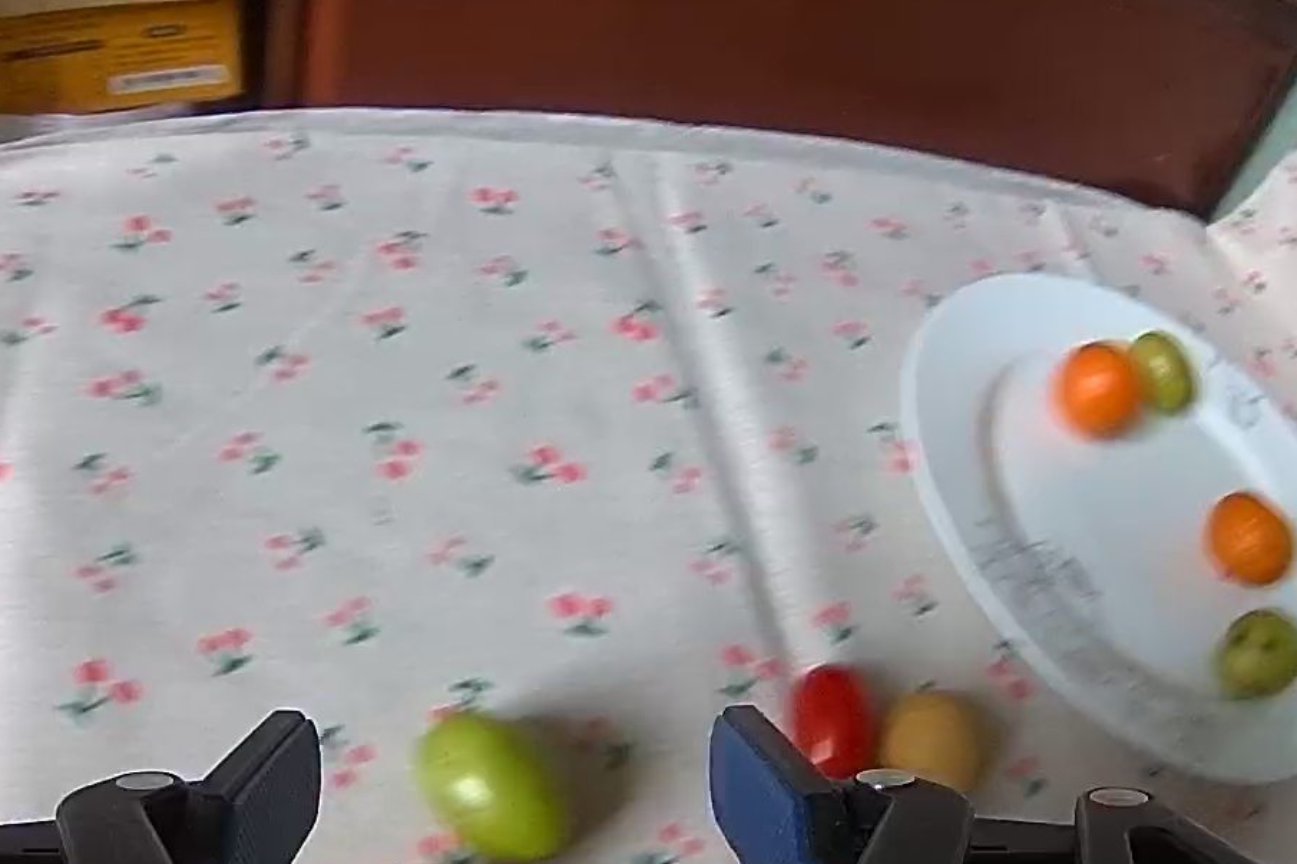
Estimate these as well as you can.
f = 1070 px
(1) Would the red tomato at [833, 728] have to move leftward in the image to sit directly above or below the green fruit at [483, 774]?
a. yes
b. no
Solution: a
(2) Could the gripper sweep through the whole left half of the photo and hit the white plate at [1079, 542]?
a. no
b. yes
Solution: a
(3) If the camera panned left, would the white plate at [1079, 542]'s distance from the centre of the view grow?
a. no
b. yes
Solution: b
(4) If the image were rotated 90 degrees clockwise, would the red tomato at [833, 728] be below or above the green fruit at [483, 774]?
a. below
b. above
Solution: a
